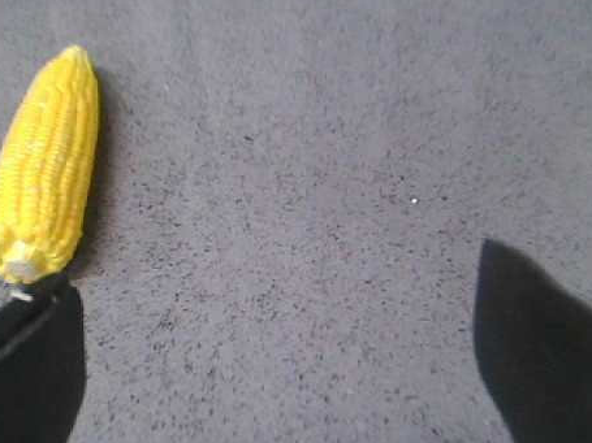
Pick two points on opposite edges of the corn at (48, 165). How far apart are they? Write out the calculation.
Real span: about 4.9 cm
Endpoints: (1, 150), (90, 179)
Span in pixels = sqrt((90 - 1)^2 + (179 - 150)^2) = 94 px
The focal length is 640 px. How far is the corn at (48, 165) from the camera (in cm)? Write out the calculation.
Depth = focal length * real span / span in pixels = 640 * 4.9 / 94 = 33.4 cm
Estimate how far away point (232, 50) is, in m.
0.481
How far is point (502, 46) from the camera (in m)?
0.468
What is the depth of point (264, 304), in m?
0.324
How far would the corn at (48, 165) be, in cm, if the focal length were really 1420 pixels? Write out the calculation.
Depth = focal length * real span / span in pixels = 1420 * 4.9 / 94 = 74.0 cm
